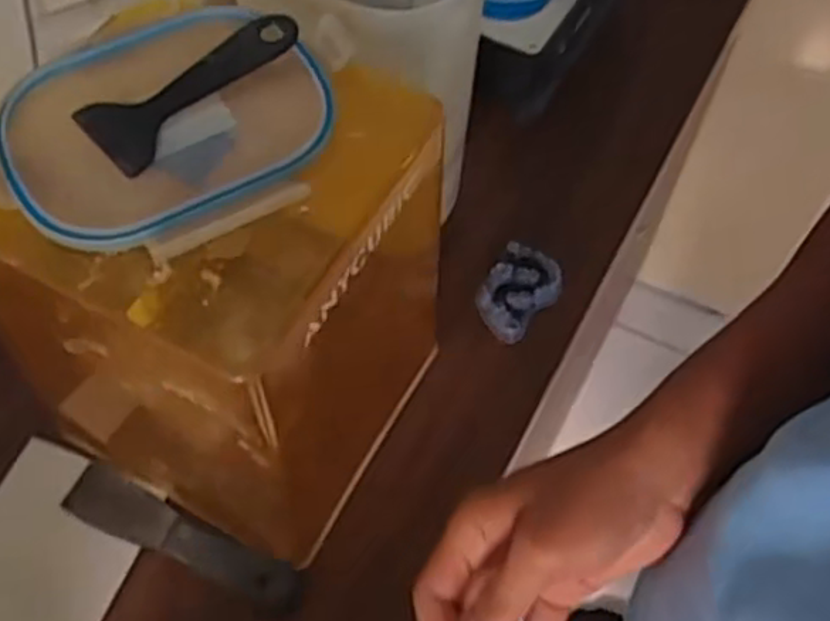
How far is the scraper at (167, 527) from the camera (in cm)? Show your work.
Endpoints: (74, 483), (295, 602)
Physical span ≈ 18.4 cm
Span in pixels = √((295 − 74)² + (602 − 483)²) = 251 px
Focal length ≈ 900 px
Depth = focal length × physical span ÷ span in pixels = 900 × 18.4 ÷ 251 = 66.0 cm
